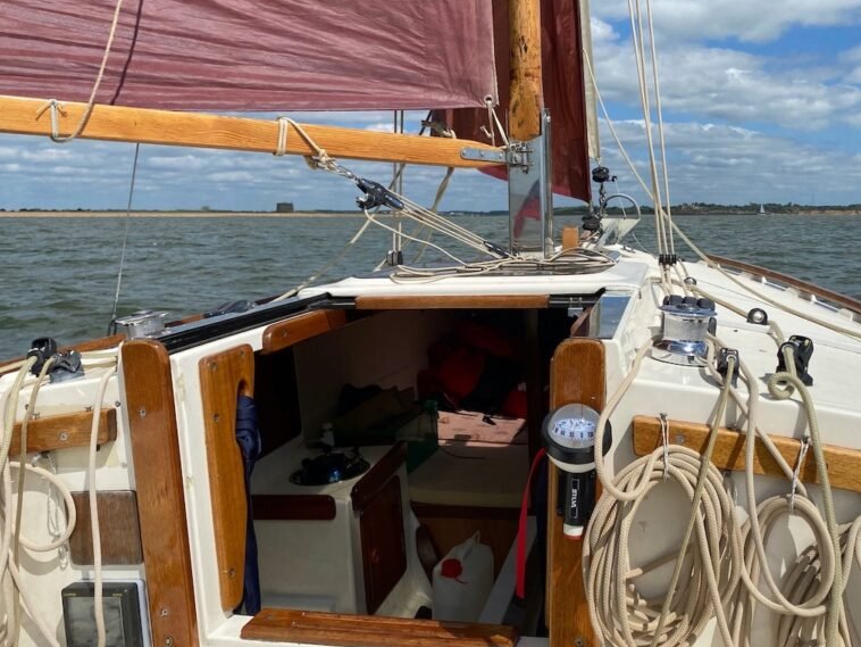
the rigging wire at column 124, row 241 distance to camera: 2.74 m
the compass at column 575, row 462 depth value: 1.43 m
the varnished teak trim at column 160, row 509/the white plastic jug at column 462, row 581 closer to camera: the varnished teak trim
